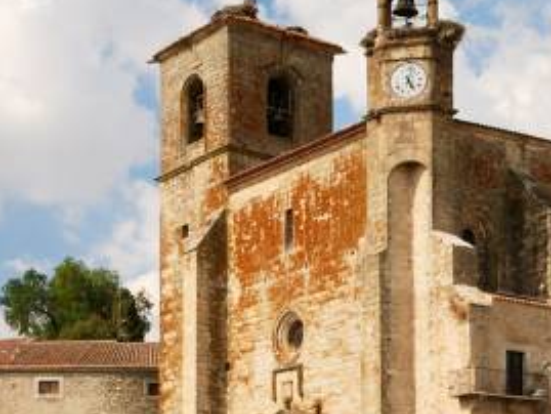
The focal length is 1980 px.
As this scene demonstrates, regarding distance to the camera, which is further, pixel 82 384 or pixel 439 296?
pixel 82 384

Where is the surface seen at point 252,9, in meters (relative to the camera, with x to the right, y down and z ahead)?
(-0.62, -5.39, 54.27)

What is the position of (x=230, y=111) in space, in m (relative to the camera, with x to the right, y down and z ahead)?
(-1.18, -2.49, 51.92)

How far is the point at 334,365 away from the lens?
46.4 m

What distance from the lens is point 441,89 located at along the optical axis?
1783 inches

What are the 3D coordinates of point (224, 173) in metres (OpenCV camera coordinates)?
(-1.34, -0.88, 51.84)

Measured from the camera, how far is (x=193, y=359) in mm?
50030

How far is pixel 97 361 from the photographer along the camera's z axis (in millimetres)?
60779

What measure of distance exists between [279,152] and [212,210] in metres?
2.41

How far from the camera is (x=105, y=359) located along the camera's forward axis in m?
60.9

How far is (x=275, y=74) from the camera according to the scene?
53.4 metres

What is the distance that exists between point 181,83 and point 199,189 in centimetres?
322

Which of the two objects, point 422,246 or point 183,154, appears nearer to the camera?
point 422,246

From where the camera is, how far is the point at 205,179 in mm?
52475

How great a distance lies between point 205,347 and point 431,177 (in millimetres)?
8647

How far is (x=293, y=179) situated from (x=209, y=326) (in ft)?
14.9

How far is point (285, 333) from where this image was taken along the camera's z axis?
48.2 meters

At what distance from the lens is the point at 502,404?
4324 centimetres

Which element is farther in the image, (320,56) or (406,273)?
(320,56)

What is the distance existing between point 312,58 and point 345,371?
11.5 m

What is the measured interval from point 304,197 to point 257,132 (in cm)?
456
